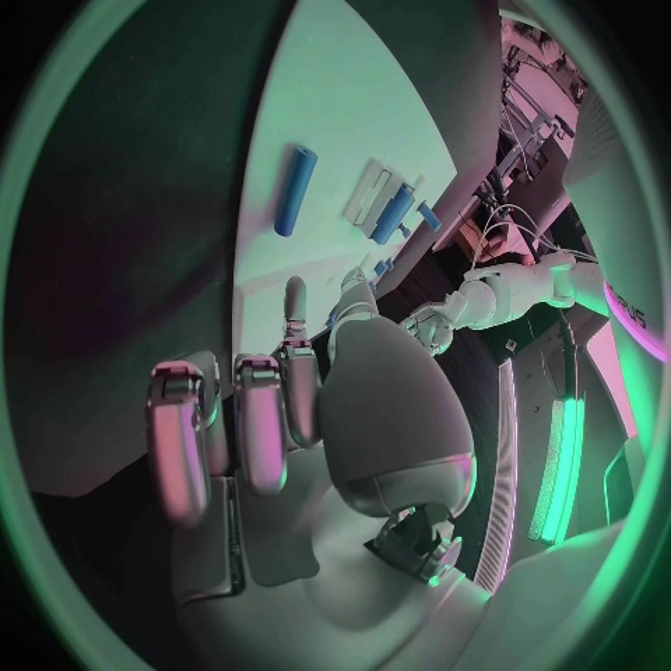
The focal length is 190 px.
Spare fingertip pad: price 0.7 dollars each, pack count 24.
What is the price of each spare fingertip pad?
Each spare fingertip pad costs 0.7 dollars.
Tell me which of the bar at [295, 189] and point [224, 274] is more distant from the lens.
point [224, 274]
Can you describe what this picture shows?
A wrist camera looks past a robot hand's jointed fingers toward a pale work surface with several objects on it, with another robot arm and glowing lights off to the side.
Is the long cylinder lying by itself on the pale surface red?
No, it's blue.
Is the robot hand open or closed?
Open, with nothing gripped
